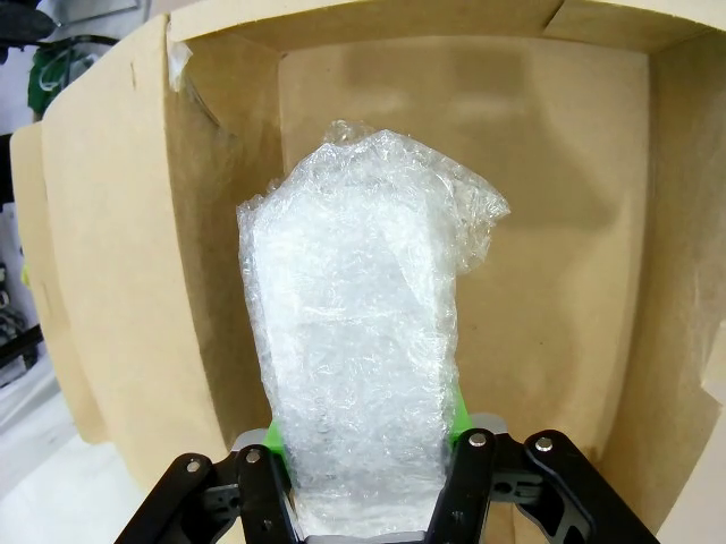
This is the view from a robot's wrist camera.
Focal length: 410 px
Prompt: Say whether the wrapped clock at 351,375 sits closer to the lens than the surface at 48,65 does. Yes or no?
Response: yes

Prompt: How far is the surface at 564,402 from me, looking through this camera in cm?
Response: 20.5 cm

Prompt: Can you tell how far the surface at 516,75 is from the camera in cm?
Response: 15.8 cm

Prompt: Give me the direct distance from the wrapped clock at 351,375 to the surface at 48,65. I need it in cm.
Response: 150.2 cm

Prompt: Depth of the surface at 581,526 from the viewer in cm?
Response: 7.3 cm

Prompt: How far is the surface at 96,373 from where the picture was taken in cm?
Response: 19.7 cm

